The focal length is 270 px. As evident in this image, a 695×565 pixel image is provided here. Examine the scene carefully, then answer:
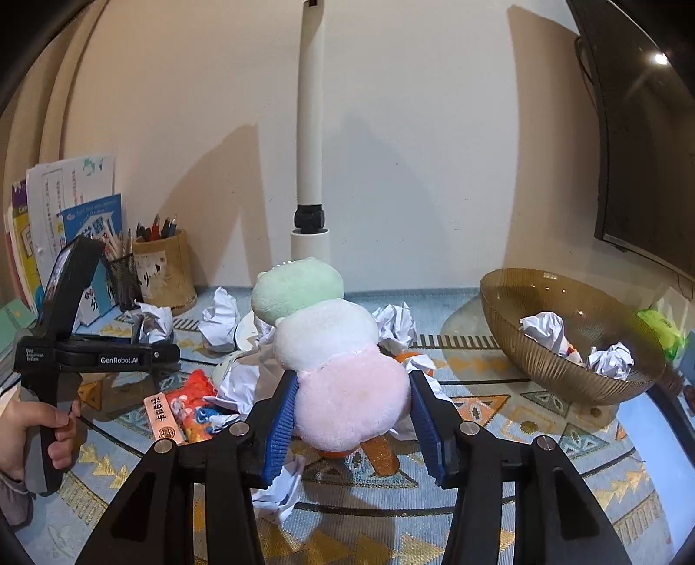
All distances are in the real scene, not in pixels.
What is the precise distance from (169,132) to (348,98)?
276 mm

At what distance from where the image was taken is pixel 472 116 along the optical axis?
252 millimetres

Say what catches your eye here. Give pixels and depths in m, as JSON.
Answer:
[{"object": "pink box", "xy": [160, 417], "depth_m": 0.138}, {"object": "brown ribbed bowl", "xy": [560, 373], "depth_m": 0.161}, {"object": "red snack bag", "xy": [191, 401], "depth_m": 0.171}]

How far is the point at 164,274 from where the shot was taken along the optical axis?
30.7 cm

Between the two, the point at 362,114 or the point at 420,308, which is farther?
the point at 420,308

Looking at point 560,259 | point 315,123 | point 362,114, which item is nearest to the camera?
point 315,123

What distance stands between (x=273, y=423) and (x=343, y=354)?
0.141 feet

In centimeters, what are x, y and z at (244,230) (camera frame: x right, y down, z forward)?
(-14.7, -10.4, 34.7)

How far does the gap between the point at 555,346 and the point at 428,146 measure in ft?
0.87

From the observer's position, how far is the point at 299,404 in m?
0.10

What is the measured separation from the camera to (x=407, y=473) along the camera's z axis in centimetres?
15.5

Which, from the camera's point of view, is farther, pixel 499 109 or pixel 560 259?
pixel 560 259

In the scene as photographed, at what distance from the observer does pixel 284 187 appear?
12.47 inches

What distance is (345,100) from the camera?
0.26 m

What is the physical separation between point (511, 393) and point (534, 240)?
0.778 ft

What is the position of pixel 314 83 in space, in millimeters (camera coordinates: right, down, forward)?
(-35, -220, 199)

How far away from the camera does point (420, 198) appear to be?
1.028ft

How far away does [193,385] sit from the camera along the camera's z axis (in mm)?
189
